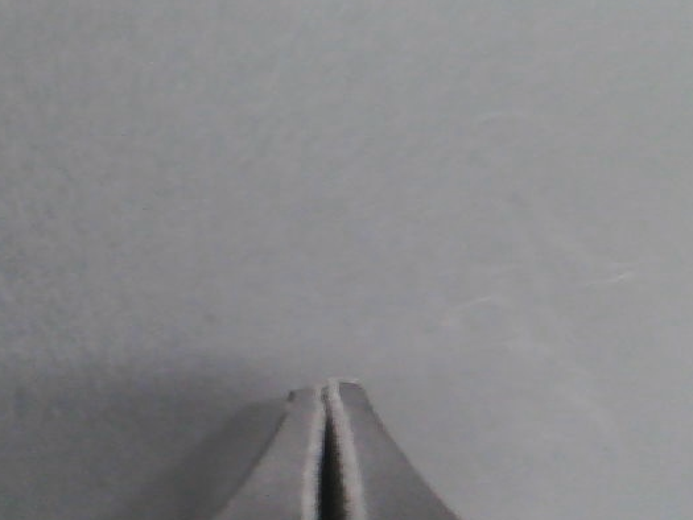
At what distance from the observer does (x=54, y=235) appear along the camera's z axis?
0.10m

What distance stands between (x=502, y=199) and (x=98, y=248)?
3.27 inches

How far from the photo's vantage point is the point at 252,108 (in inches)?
4.61

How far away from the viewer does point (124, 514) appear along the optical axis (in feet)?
0.37

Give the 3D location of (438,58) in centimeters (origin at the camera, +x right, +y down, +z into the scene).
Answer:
(1.9, -4.1, 13.3)

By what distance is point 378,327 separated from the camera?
0.13 metres

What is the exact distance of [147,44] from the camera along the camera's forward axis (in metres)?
0.11

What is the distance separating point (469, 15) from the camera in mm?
136

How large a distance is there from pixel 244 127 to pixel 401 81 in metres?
0.03

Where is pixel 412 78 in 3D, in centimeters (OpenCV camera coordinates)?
(1.3, -3.7, 13.0)

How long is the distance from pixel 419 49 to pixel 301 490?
89 mm

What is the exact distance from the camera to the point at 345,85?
0.12 metres

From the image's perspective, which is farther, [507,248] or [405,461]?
[507,248]

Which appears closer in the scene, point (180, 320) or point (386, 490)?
point (386, 490)

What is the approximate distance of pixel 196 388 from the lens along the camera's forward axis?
0.381 ft

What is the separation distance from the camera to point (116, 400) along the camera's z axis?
0.363 feet

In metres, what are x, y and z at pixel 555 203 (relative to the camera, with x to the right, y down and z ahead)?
(0.047, -0.013, 0.147)

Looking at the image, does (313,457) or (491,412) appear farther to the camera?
(491,412)

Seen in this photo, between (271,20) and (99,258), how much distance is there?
0.05 meters
